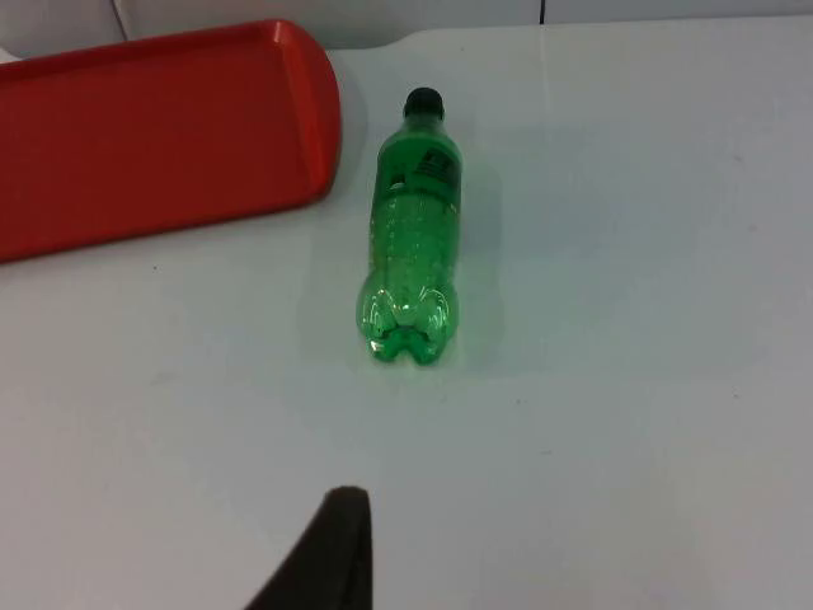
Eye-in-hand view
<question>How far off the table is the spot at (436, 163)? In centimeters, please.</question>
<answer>approx. 5.7 cm</answer>
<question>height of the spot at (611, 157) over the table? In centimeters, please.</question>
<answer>approx. 0.0 cm</answer>
